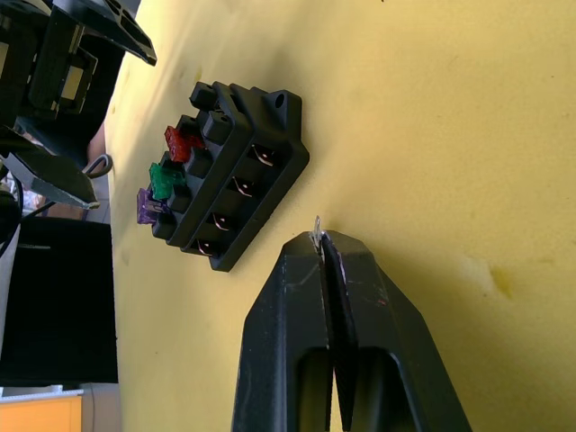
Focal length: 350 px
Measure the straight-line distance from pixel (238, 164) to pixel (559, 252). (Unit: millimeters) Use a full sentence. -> Taking depth into account, pixel (238, 164) and pixel (559, 252) are 92 millimeters apart.
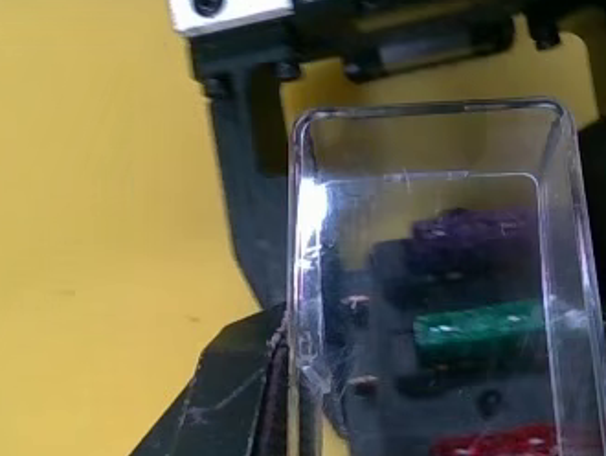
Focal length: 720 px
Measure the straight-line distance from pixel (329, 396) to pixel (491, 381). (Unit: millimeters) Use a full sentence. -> Taking depth into account, pixel (329, 396) and pixel (491, 381) are 21 millimeters apart.
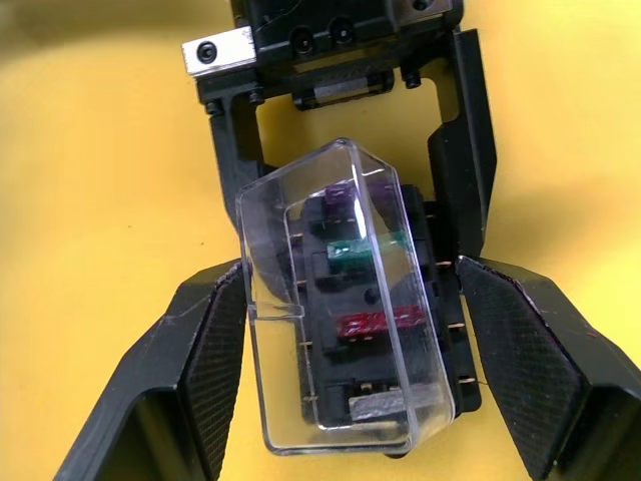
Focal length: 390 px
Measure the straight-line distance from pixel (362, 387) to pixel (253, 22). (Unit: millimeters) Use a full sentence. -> Taking depth into account, pixel (362, 387) and pixel (253, 22) are 95 millimeters apart.
